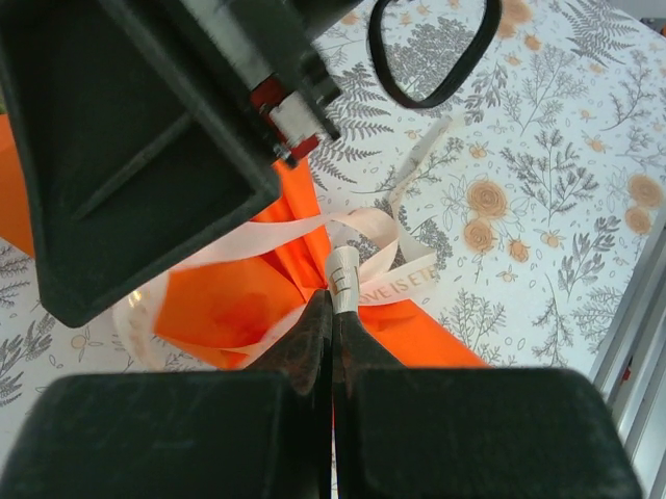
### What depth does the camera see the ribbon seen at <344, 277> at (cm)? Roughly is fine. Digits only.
15

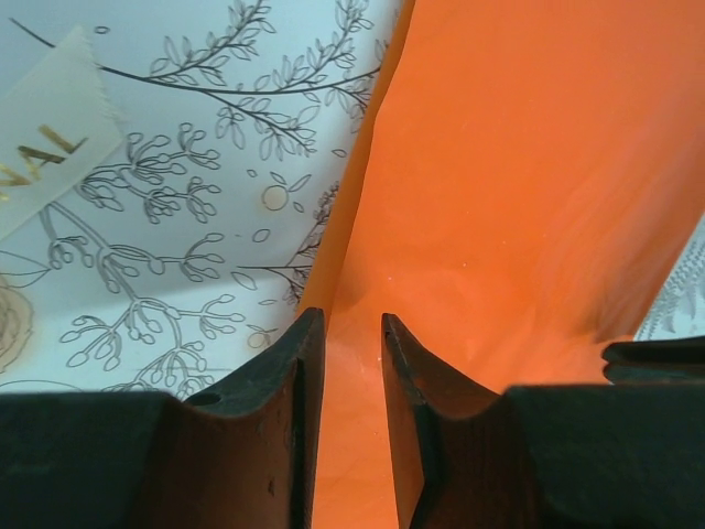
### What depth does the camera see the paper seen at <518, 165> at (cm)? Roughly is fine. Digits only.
19

